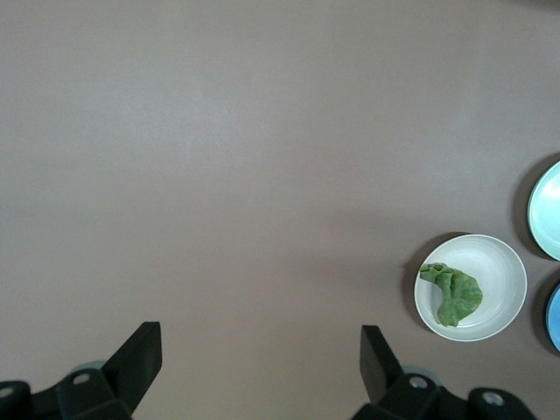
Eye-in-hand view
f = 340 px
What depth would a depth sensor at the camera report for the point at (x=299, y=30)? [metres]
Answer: 0.564 meters
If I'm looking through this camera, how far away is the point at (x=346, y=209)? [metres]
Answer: 0.605 meters
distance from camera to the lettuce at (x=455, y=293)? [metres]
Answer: 0.602 meters
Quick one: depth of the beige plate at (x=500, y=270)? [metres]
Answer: 0.609 meters
